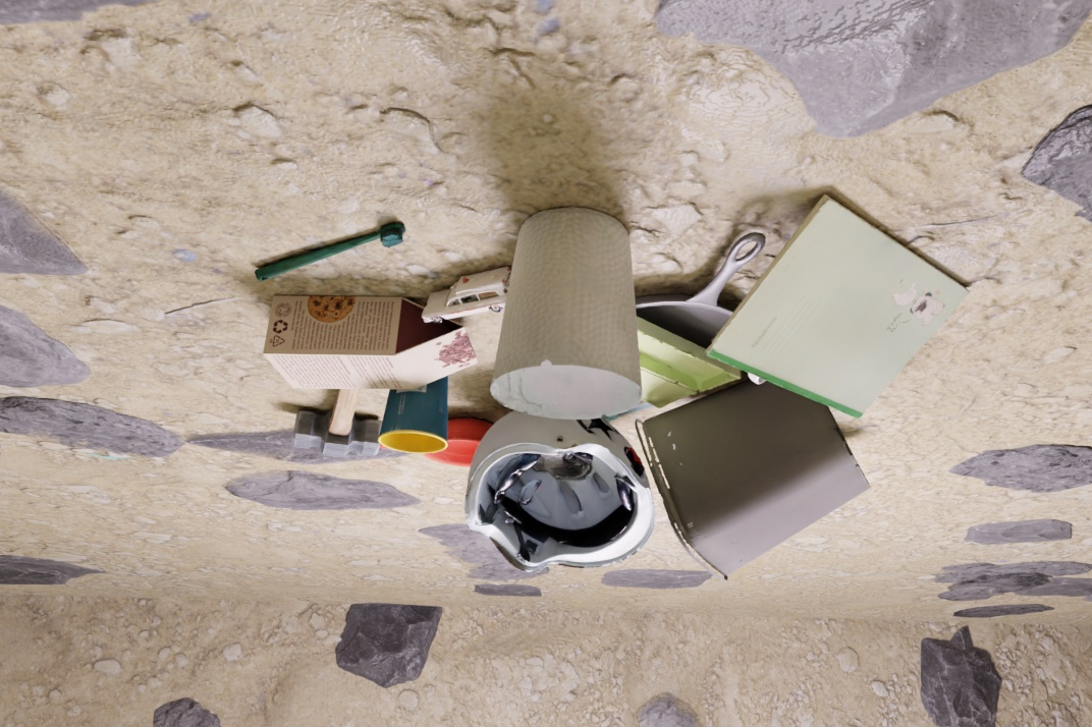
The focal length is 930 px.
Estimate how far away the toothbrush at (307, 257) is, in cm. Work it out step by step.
Edge pixels: (257, 278), (405, 229)
Physical span across the view ≈ 15.0 cm
Apparent span = √((405 - 257)² + (278 - 229)²) = 156 px
Distance from the camera = focal length × physical span / apparent span = 930 × 15.0 / 156 = 89.4 cm
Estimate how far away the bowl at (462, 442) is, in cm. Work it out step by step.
Edge pixels: (471, 417), (446, 464)
Physical span across the view ≈ 7.8 cm
Apparent span = √((471 - 446)² + (464 - 417)²) = 53 px
Distance from the camera = focal length × physical span / apparent span = 930 × 7.8 / 53 = 136.9 cm
